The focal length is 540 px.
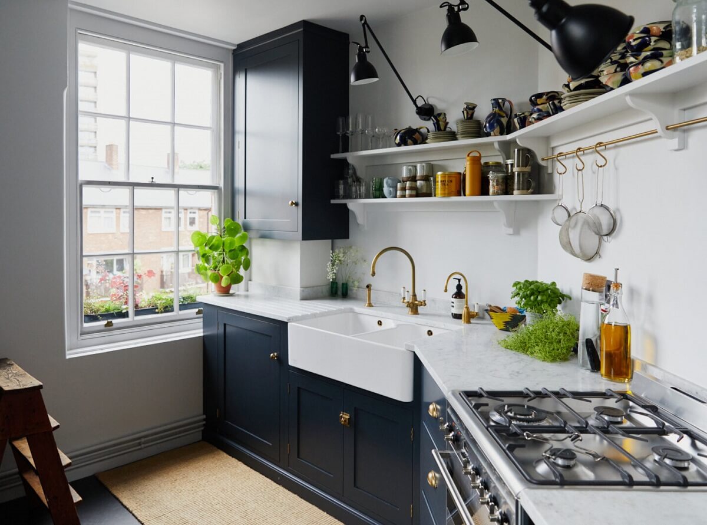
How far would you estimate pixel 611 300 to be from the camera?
5.74 feet

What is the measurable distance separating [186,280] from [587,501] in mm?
3036

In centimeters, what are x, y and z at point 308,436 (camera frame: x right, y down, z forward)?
(-23, 88, 275)

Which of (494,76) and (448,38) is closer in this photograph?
(448,38)

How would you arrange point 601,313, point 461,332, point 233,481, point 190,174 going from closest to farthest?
point 601,313
point 461,332
point 233,481
point 190,174

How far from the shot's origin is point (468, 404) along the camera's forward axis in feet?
4.85

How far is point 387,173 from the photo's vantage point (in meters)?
3.24

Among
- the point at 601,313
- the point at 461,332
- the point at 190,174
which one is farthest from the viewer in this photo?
the point at 190,174

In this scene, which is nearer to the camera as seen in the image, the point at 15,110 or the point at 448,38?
the point at 448,38

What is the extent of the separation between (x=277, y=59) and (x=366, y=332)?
178 cm

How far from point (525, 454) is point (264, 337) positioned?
2.00 metres

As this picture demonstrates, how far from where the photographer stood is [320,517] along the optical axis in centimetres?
263

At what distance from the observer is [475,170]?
8.50ft

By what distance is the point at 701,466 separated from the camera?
1141 mm

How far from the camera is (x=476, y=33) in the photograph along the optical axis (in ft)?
9.16

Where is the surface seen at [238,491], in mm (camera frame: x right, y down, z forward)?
(-609, 1217, 2889)

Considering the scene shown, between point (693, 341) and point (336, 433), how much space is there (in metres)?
1.60

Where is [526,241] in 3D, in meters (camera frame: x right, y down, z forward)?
(0.84, -0.10, 2.63)

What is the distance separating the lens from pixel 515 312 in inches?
96.0

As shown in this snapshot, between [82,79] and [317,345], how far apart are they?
6.75 feet

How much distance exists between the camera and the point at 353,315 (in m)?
3.12

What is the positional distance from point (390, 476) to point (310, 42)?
7.93 feet
